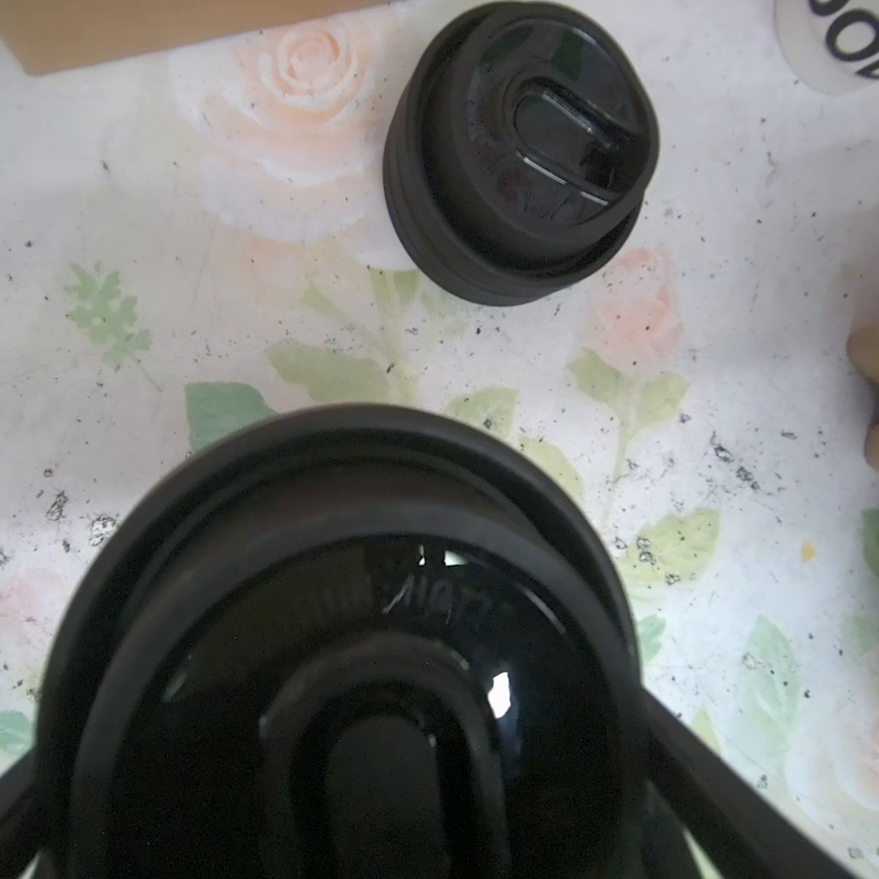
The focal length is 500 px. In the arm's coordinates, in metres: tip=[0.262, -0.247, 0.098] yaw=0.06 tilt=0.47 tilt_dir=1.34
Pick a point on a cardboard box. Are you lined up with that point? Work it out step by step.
Cardboard box: at (57, 30)
Where the gripper would land: (373, 704)
Error right in the picture ≈ -0.086 m
Error up in the picture ≈ 0.160 m
Picture right, in the arm's axes = (cos(yaw), sin(yaw)) = (cos(0.06), sin(0.06)) = (0.998, 0.060)
Picture up, in the arm's axes = (-sin(yaw), cos(yaw)) = (-0.060, 0.998)
Move = error right · picture right + error up · picture up = -0.086 · (0.998, 0.060) + 0.160 · (-0.060, 0.998) = (-0.095, 0.155) m
New position = tip + move = (0.262, -0.247) + (-0.095, 0.155) = (0.167, -0.092) m
Distance to move = √((-0.095)² + 0.155²) = 0.182 m
Lined up (within 0.02 m)? 0.182 ≥ 0.02, so no
